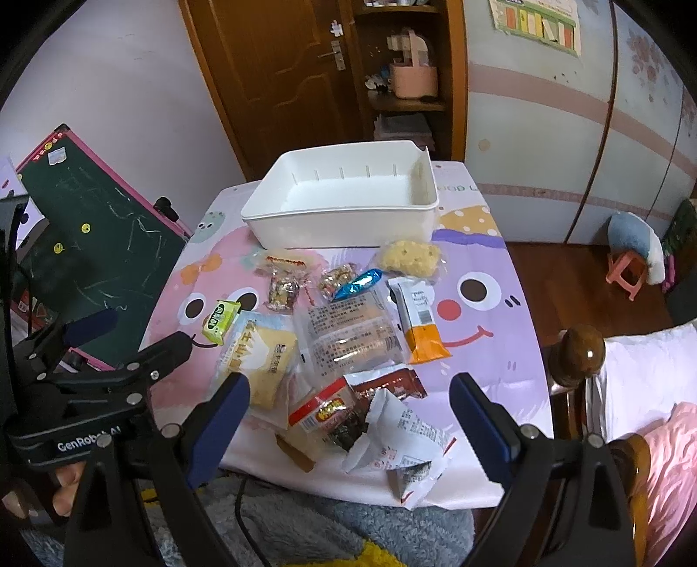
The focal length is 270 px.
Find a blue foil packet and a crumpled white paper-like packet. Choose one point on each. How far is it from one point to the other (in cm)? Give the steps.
Blue foil packet: at (356, 283), depth ≈ 32.5 cm
Crumpled white paper-like packet: at (398, 441), depth ≈ 20.2 cm
Offset in the image plane ≈ 14.4 cm
Depth offset = 32.5 - 20.2 = 12.3 cm
Straight-line distance = sqrt(offset in the image plane^2 + depth offset^2) = sqrt(14.4^2 + 12.3^2) = 18.9 cm
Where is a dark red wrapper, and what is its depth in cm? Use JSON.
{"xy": [392, 383], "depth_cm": 27.5}
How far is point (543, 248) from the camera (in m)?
1.194
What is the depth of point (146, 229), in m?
0.621
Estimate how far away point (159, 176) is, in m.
0.880
